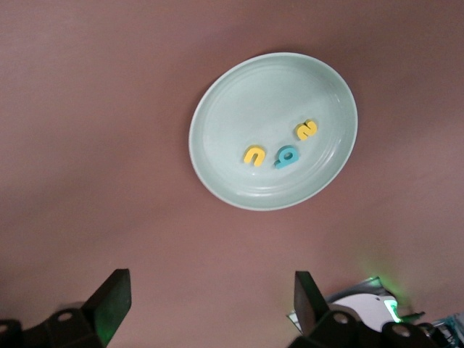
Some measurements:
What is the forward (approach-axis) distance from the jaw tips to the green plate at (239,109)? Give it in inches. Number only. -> 6.8
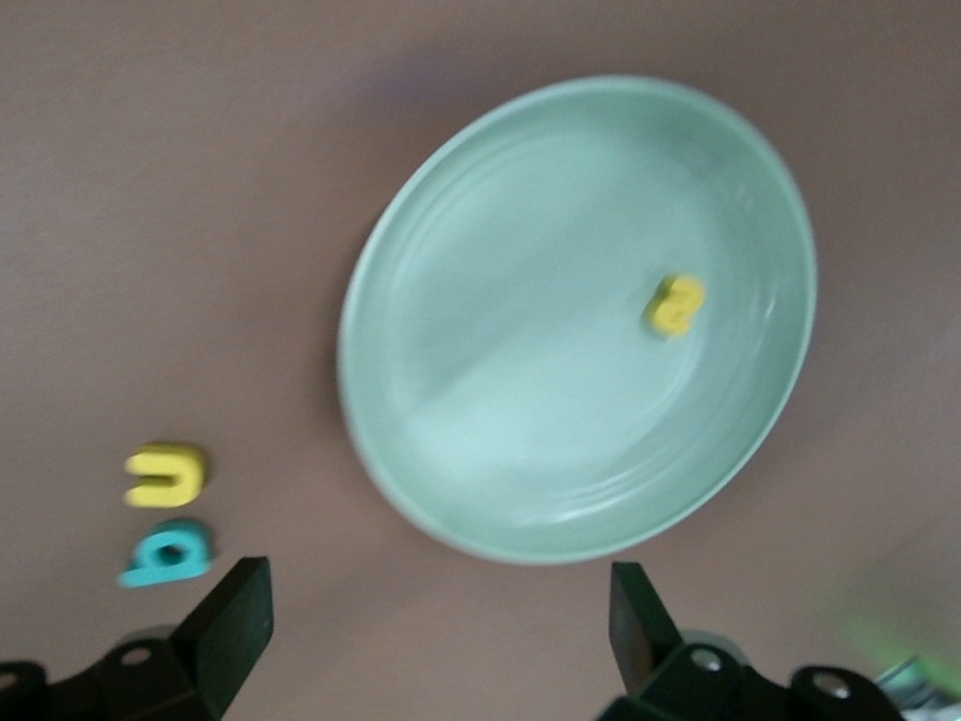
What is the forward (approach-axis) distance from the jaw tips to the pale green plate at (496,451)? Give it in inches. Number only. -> 3.8
